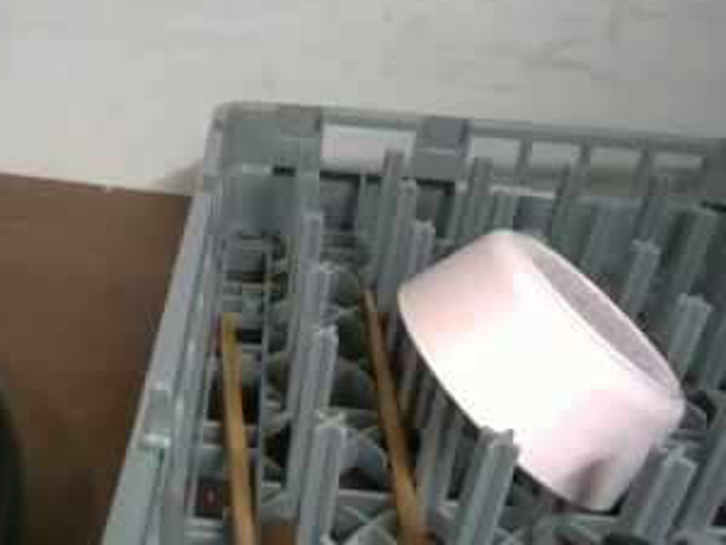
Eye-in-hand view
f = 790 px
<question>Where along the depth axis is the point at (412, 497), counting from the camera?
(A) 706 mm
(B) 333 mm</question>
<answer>(B) 333 mm</answer>
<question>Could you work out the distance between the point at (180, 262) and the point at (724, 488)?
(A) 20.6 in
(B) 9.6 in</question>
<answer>(B) 9.6 in</answer>
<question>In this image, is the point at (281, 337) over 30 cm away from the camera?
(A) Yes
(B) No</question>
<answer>(A) Yes</answer>
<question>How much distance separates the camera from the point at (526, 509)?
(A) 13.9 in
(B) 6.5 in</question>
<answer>(A) 13.9 in</answer>
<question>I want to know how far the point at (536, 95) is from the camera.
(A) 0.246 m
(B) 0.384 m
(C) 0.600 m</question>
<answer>(C) 0.600 m</answer>
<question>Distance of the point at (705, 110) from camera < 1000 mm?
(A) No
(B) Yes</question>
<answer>(B) Yes</answer>
